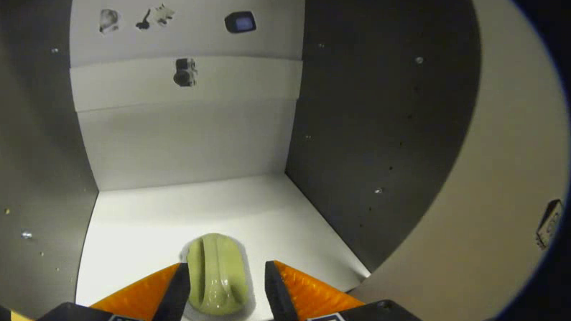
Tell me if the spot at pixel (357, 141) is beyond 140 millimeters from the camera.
yes

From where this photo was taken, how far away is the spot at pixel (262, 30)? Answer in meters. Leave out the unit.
0.301

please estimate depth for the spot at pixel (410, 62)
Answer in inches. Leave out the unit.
7.1

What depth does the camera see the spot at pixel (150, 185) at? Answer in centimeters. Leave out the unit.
33.6

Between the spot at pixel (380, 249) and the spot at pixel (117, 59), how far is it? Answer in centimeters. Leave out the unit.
43.2

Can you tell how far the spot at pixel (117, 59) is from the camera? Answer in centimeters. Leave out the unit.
21.9

